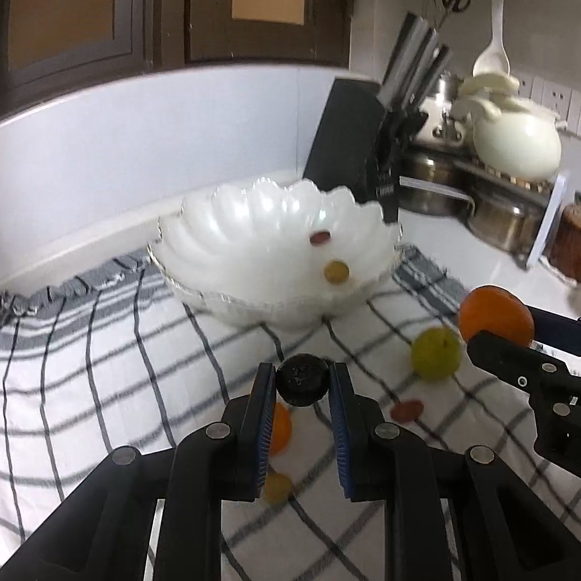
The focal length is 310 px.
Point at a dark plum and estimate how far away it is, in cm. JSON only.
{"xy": [301, 379], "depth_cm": 11.7}
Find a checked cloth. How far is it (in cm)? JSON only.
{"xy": [75, 379], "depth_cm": 24.3}
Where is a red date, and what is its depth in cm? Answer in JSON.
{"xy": [407, 408], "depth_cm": 23.0}
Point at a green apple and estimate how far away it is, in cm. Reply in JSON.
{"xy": [435, 353], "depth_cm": 24.4}
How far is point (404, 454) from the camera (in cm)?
6.5
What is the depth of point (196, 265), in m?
0.364
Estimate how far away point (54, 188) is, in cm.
30.3
